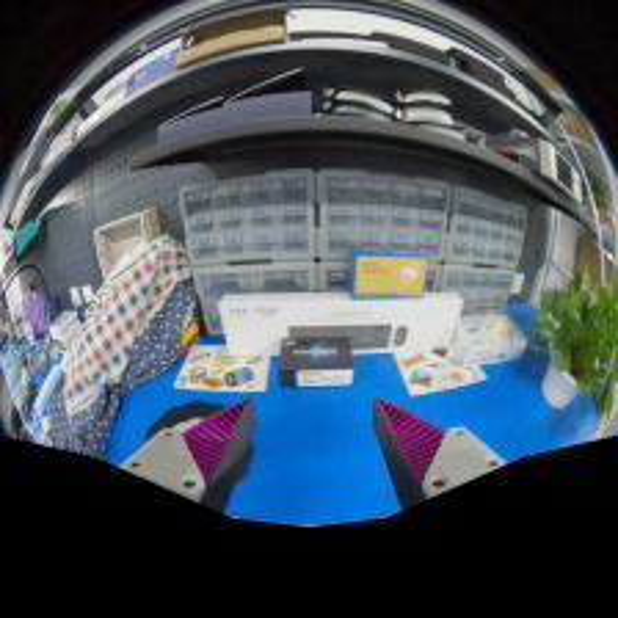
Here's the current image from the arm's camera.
Operator: closest to cam between the point at (393, 241) and the point at (188, 340)?
[A] the point at (188, 340)
[B] the point at (393, 241)
Robot: [B]
Operator: does the camera sit more than 20 centimeters from the point at (351, 401)
[A] No
[B] Yes
Robot: [B]
Operator: Work out whether the point at (371, 475) or the point at (412, 288) is the more distant one.
[A] the point at (412, 288)
[B] the point at (371, 475)
Robot: [A]
Operator: Tell me whether the point at (489, 420) is closer to the camera than the point at (302, 103).
[A] Yes
[B] No
Robot: [B]
